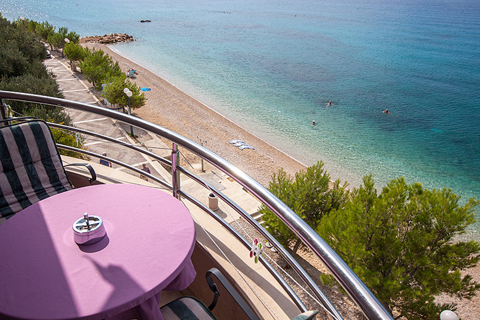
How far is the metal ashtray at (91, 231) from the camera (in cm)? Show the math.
Endpoints: (72, 228), (105, 229)
Actual span ~ 20.3 cm
Apparent span = sqrt((105 - 72)**2 + (229 - 228)**2) = 33 px
Focal length ~ 310 px
Depth = focal length * actual span / apparent span = 310 * 20.3 / 33 = 190.7 cm
